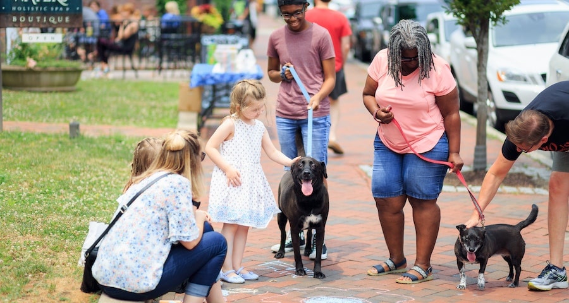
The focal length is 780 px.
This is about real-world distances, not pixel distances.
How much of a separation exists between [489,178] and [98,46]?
48.0 ft

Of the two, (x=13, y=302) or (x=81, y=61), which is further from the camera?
(x=81, y=61)

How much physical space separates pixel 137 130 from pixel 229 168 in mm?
5954

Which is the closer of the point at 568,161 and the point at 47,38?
the point at 568,161

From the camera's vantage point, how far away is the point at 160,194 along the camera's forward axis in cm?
420

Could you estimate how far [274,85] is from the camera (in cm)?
1844

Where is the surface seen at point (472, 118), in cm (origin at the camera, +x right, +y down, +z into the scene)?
(328, -58, 1366)

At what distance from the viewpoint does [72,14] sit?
10.2 metres

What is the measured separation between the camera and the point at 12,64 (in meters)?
13.9

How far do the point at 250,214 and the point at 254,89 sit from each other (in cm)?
86

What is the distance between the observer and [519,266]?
212 inches

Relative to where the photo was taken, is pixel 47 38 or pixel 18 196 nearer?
pixel 18 196

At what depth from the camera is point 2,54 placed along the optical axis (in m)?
14.3

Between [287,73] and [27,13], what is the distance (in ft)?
16.6

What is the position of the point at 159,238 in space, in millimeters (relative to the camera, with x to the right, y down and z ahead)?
(-679, 473, 4258)

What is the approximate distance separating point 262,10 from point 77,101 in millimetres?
58540

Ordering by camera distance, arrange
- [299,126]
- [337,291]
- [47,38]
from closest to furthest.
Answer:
1. [337,291]
2. [299,126]
3. [47,38]

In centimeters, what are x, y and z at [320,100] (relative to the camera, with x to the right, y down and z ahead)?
(28, -40, 607)

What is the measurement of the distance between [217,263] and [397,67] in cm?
187

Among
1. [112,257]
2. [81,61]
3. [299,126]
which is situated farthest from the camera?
[81,61]

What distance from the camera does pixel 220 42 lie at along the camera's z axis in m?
14.5

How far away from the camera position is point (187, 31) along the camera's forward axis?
68.0ft

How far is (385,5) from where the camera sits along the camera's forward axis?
23047mm
